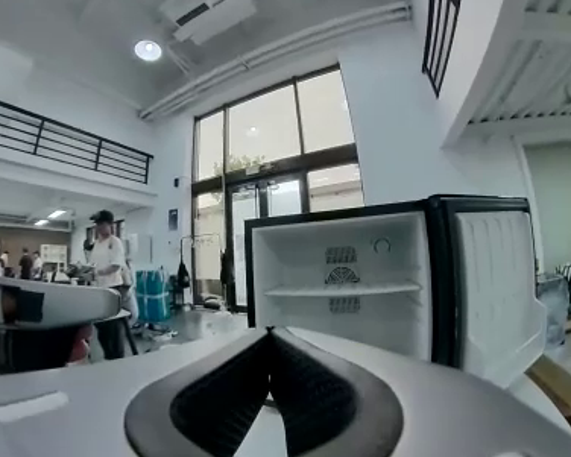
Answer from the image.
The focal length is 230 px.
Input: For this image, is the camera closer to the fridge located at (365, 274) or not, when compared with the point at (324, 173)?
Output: yep
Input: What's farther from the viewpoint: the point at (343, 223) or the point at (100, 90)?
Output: the point at (100, 90)
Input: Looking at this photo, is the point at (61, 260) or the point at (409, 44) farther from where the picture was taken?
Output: the point at (61, 260)
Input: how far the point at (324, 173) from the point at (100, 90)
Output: 4.99 m
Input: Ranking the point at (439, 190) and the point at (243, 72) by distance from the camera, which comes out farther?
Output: the point at (243, 72)
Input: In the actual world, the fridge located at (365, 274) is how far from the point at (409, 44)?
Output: 4.11 m
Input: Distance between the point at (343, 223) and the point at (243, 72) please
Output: 4.50 m
